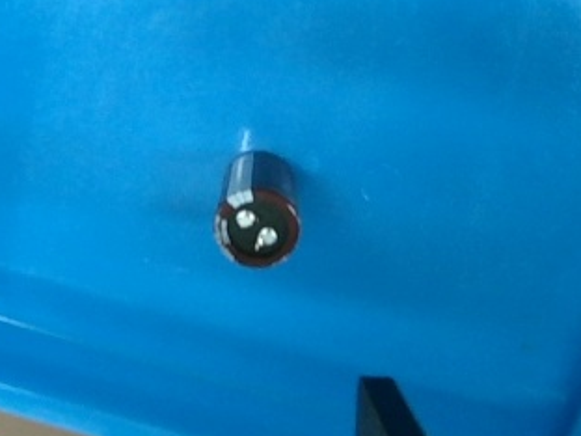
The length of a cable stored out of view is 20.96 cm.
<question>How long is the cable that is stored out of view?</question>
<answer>The cable is 20.96 cm long.</answer>
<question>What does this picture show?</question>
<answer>It shows a dark cylindrical component with two metal terminals lying on blue plastic.</answer>
<question>what depth is point (x=107, y=110) at
Measure in millimeters. Leave out the unit.</question>
<answer>286</answer>
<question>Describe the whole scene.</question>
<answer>A small dark cylindrical part, which looks like a capacitor, lies on a bright blue plastic surface. Its end faces the camera, showing a reddish-brown rim and two shiny metal terminals. A black shape pokes in at the bottom edge, and a bit of tan shows in the lower left corner.</answer>
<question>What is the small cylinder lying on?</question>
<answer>A blue plastic surface</answer>
